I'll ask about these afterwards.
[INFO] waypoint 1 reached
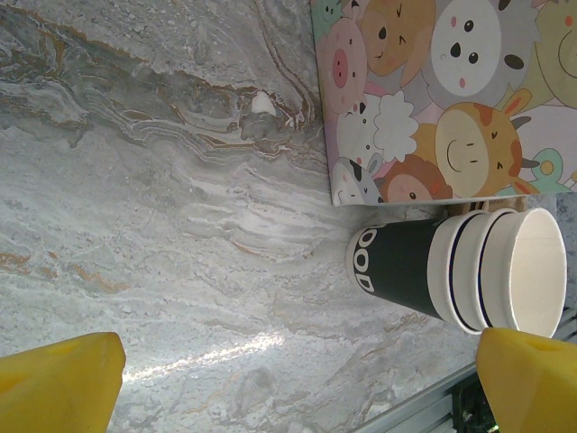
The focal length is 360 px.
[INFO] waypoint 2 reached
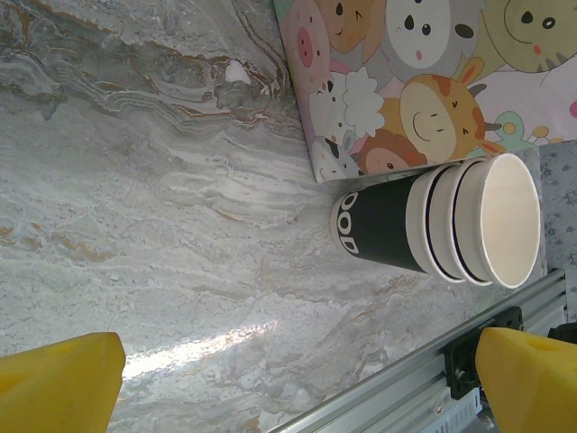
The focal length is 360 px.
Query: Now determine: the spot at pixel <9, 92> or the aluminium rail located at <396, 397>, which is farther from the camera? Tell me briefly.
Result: Farther: the aluminium rail located at <396, 397>
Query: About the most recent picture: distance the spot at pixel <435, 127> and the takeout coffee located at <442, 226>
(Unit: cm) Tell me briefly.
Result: They're about 6.2 cm apart.
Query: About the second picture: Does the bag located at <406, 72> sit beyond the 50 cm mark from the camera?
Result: no
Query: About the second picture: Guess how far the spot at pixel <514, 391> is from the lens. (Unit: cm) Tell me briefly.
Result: Estimated at 7.8 cm.
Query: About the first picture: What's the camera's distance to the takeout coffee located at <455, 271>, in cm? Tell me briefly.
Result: The takeout coffee located at <455, 271> sits about 22.4 cm away.
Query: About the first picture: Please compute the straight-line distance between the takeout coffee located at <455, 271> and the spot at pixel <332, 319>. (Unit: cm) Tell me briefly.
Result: ~12.7 cm
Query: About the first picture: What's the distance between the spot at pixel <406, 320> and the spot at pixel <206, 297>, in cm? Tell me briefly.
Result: Around 22.6 cm, point to point.
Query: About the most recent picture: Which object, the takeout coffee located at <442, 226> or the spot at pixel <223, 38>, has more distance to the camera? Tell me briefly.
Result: The spot at pixel <223, 38> lies farther out.
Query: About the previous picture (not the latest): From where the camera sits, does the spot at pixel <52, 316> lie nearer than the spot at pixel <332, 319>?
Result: yes
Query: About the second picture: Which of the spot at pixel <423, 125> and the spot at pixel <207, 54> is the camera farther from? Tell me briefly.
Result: I'd go with the spot at pixel <207, 54>.
